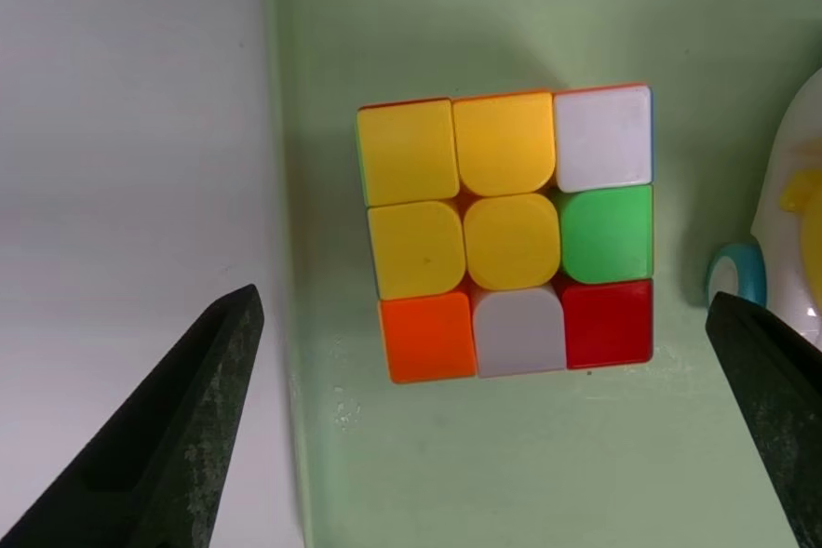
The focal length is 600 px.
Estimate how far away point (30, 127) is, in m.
0.17
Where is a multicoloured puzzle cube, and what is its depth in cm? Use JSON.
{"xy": [509, 175], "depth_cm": 11.5}
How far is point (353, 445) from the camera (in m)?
0.19
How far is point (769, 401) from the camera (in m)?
0.10
